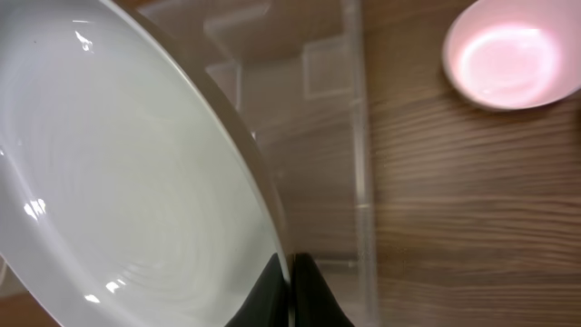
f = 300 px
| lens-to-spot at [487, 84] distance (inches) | 12.2 |
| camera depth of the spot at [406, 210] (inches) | 12.9 |
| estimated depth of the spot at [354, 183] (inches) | 13.9 |
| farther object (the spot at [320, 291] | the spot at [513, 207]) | spot at [513, 207] |
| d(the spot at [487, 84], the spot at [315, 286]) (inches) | 13.2 |
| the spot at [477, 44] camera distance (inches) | 12.3 |
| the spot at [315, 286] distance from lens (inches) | 2.7 |
